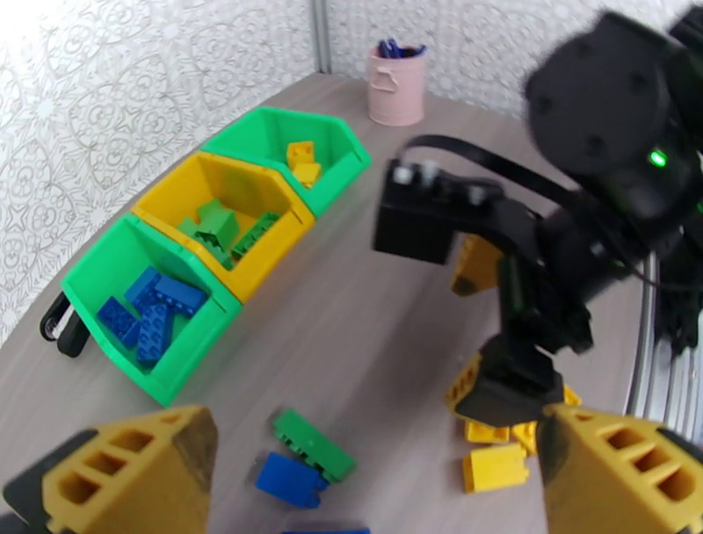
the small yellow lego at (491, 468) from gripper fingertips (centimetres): 17.9
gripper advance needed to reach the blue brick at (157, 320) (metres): 0.194
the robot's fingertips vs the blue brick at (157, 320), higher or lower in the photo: lower
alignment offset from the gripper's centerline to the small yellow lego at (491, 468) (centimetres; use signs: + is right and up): 8.4, -14.6
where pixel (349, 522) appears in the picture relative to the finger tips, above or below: below
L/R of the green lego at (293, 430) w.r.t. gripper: left
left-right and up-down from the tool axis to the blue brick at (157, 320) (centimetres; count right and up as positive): -21.2, -11.8
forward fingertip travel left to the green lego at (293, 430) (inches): 3.9
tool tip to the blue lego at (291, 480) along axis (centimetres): 6.1
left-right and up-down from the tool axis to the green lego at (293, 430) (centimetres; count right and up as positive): -5.7, -14.0
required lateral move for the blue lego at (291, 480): left
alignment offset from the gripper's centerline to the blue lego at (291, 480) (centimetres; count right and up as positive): -5.7, -15.5
